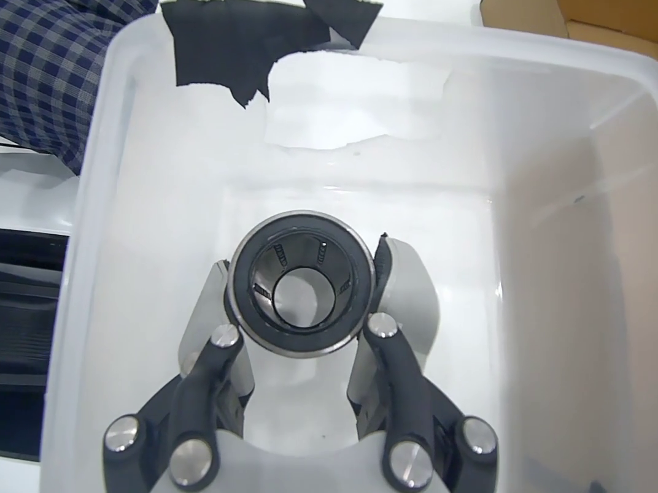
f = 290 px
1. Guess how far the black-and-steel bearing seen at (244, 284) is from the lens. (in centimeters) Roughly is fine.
11cm
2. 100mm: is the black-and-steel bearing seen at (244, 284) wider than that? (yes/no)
no
